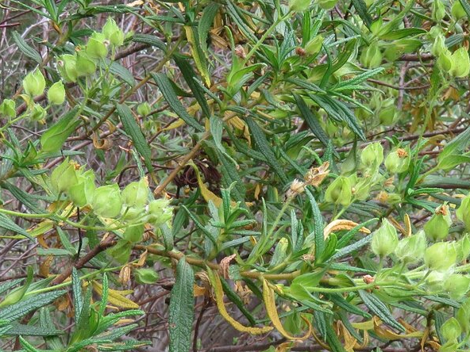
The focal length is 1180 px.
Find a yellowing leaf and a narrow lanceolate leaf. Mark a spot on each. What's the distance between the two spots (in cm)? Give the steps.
Yellowing leaf: pixel (224, 308), depth ≈ 63.3 cm
Narrow lanceolate leaf: pixel (180, 319), depth ≈ 62.2 cm
Offset across the image ≈ 2.3 cm
Depth offset = 63.3 - 62.2 = 1.1 cm
Distance = √(offset across the image² + depth offset²) = √(2.3² + 1.1²) = 2.5 cm
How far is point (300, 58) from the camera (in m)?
0.69
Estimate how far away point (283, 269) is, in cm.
60.9
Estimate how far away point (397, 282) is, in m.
0.57
